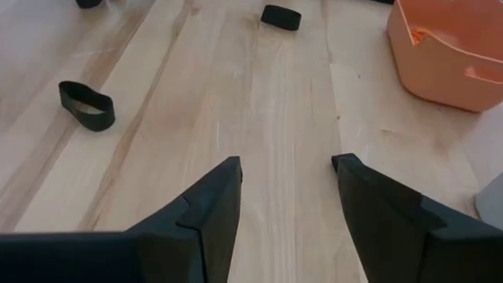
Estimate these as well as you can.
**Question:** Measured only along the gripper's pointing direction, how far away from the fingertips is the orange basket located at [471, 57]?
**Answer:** approx. 20.2 centimetres

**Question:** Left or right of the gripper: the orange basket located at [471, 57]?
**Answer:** right

